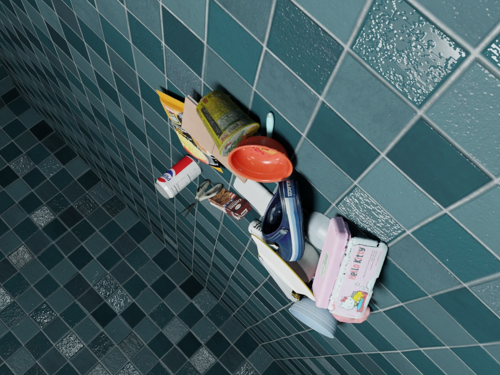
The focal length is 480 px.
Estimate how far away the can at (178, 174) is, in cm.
141.5
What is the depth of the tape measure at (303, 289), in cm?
138.9
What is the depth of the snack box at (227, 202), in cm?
136.4
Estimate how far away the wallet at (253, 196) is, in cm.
118.0
